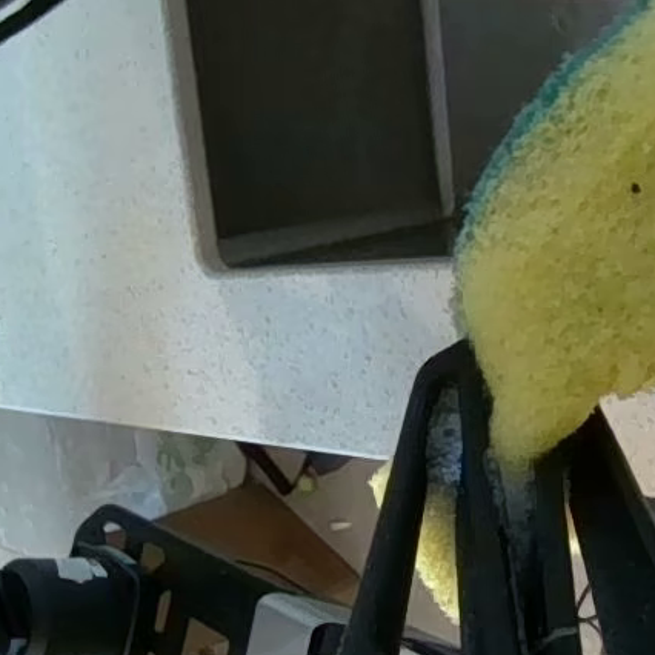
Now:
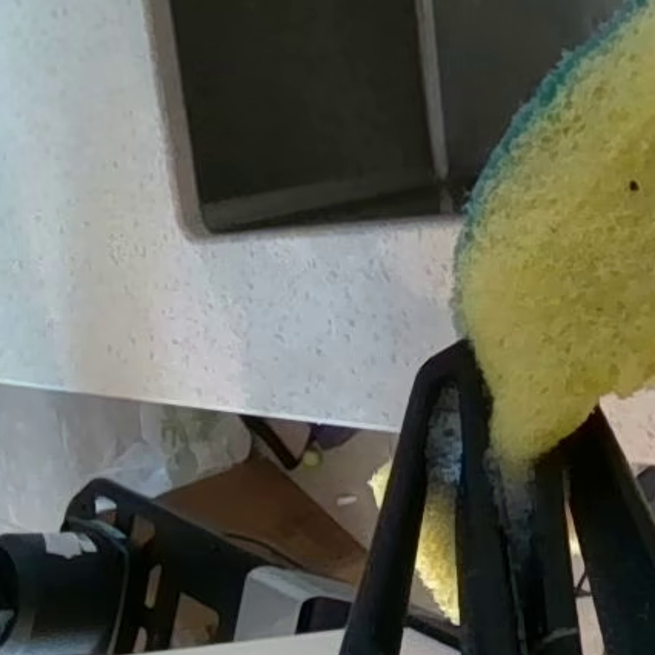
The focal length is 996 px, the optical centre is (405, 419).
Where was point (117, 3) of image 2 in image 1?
[140, 46]
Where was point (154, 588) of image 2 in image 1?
[163, 613]
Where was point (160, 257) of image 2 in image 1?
[178, 290]
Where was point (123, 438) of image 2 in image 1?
[118, 463]
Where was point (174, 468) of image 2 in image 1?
[169, 492]
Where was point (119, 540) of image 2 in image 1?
[129, 566]
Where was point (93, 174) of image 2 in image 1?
[111, 209]
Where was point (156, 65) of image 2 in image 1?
[177, 106]
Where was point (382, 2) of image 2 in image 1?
[392, 45]
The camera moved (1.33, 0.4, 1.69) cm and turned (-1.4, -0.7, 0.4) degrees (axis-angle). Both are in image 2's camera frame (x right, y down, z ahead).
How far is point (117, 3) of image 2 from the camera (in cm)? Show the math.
In image 1: (140, 46)
Lens distortion: small
With the camera's turn undone = (140, 46) rotated by (1.4, 0.7, -0.4) degrees = (148, 21)
Parallax in x = 148 - 117 = 31 px
Pixels from centre = 148 - 405 = -257 px
Depth = (focal length * move right - pixels from centre * move ahead) / parallax = (996 * 1.33 - (-257) * 1.69) / 31 = (1324.68 - (-434.33)) / 31 = 1759.01 / 31 = 56.7 cm
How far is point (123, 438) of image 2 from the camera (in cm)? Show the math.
In image 1: (118, 463)
Lens distortion: small
With the camera's turn undone = (118, 463) rotated by (1.4, 0.7, -0.4) degrees = (132, 440)
Parallax in x = 132 - 123 = 9 px, too small to triangulate
Depth by eye ≈ 228.7 cm
